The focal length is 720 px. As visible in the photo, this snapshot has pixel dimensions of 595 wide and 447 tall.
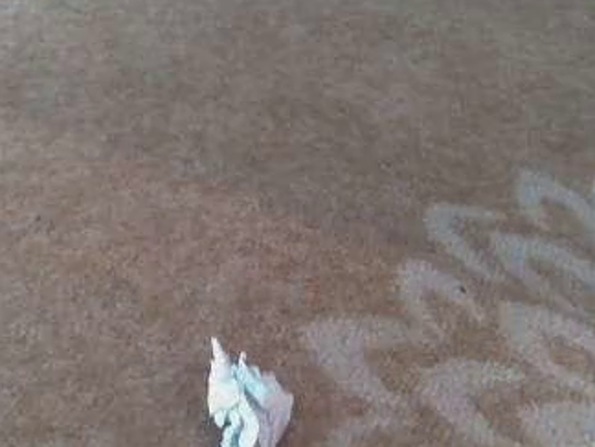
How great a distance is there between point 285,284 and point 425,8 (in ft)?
0.931

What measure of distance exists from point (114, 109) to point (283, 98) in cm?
9.4

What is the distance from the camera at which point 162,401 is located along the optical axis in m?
0.259

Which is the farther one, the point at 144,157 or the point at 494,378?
the point at 144,157

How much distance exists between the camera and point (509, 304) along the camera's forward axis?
31.7 cm

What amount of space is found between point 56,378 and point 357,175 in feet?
0.601

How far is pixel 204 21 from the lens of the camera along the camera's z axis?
0.473 meters

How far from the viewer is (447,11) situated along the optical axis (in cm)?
51.6

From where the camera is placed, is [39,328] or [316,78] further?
[316,78]

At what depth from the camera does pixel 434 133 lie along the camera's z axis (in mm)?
407

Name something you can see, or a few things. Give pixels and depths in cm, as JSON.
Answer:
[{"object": "trash", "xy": [237, 427], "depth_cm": 24.3}]

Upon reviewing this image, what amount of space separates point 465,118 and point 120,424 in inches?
10.51

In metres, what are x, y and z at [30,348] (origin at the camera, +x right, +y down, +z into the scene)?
(-0.104, 0.048, 0.270)

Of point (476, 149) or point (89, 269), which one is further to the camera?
point (476, 149)

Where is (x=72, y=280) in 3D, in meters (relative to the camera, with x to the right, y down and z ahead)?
(-0.095, 0.024, 0.298)

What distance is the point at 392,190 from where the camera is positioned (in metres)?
0.366

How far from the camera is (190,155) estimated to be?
370 mm

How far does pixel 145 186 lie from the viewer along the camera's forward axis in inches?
13.73
